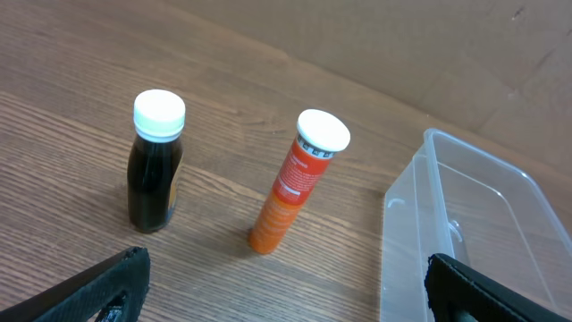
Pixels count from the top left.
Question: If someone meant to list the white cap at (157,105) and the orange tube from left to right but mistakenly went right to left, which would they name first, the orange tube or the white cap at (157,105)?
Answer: the orange tube

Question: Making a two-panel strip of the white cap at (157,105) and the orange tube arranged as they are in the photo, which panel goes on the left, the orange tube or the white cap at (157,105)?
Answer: the white cap

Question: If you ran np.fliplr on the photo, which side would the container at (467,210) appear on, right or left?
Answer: left

